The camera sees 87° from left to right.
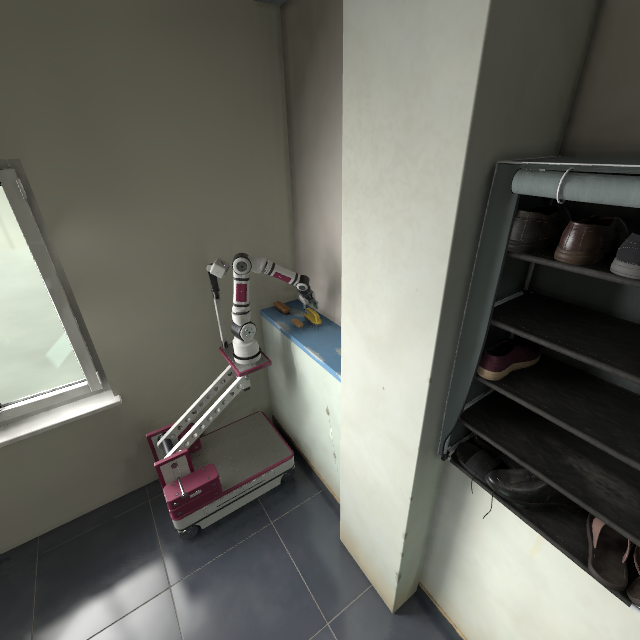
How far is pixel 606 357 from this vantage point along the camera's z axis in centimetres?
73.9

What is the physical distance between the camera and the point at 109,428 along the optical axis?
80.61 inches

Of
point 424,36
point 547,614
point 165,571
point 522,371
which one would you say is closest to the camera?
point 424,36

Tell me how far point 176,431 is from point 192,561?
0.719 m

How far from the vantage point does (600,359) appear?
732 millimetres

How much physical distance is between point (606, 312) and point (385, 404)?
703mm

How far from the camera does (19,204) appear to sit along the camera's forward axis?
149.6 centimetres

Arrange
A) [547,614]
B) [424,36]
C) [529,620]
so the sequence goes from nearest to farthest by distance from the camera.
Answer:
[424,36] → [547,614] → [529,620]

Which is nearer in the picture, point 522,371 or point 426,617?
point 522,371

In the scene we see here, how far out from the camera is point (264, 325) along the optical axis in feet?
7.731

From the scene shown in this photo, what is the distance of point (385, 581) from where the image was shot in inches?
64.32

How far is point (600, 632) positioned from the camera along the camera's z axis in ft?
3.152

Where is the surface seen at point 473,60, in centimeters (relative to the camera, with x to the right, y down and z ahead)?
(29.7, -50.2, 65.1)

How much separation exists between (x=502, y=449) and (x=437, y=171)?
797 millimetres

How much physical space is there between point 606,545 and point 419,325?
0.767m

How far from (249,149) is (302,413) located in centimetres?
163.5

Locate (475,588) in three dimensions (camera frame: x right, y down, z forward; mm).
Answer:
(630, 1087, 1364)

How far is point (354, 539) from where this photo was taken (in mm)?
1808

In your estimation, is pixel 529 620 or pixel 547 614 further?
pixel 529 620

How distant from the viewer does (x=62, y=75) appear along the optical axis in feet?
4.518

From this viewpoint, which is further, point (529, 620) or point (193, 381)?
point (193, 381)

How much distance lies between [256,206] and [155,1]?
37.79 inches

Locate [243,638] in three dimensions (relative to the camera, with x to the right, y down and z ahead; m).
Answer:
(-0.364, 1.517, 1.604)
